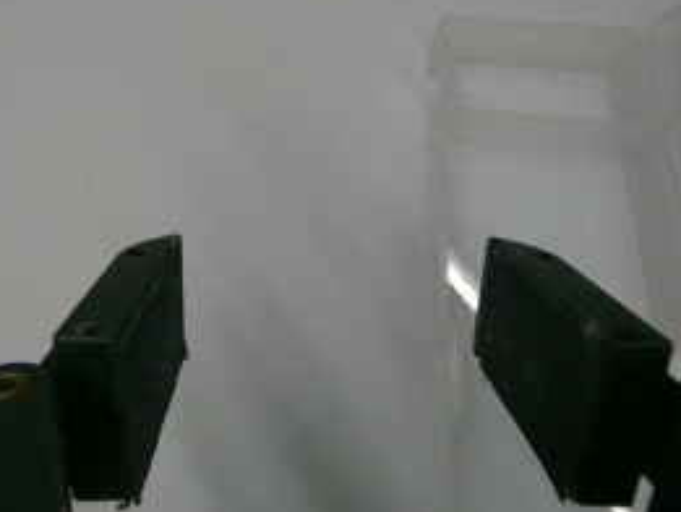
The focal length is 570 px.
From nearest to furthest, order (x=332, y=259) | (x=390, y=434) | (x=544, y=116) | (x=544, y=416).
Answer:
(x=544, y=416)
(x=390, y=434)
(x=332, y=259)
(x=544, y=116)

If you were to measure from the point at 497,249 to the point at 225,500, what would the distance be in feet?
0.339

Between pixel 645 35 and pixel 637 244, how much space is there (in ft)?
0.320

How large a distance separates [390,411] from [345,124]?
10.2 centimetres

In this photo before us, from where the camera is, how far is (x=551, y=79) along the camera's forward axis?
8.88 inches

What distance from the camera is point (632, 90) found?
8.93 inches

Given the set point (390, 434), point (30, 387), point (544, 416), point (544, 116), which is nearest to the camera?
point (30, 387)

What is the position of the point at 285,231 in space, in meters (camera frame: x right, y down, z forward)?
(-0.019, -0.008, 0.188)

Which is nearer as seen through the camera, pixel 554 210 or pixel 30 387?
pixel 30 387

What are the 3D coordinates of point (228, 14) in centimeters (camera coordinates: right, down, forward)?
(-4.6, -10.0, 22.6)

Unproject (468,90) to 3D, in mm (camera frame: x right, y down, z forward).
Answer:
(48, -63, 220)

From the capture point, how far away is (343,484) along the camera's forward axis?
158mm

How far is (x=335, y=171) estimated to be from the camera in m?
0.199

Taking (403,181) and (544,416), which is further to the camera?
(403,181)

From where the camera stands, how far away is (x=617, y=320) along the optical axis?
77 millimetres

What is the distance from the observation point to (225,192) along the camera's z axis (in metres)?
0.192

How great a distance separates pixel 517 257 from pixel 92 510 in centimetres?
12.9

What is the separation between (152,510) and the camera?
0.150 m

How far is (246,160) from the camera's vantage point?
19.8 cm

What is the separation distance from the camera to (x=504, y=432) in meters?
0.169

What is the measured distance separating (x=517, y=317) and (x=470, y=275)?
97 mm

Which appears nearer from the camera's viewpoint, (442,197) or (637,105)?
(442,197)

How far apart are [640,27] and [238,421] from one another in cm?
22.1
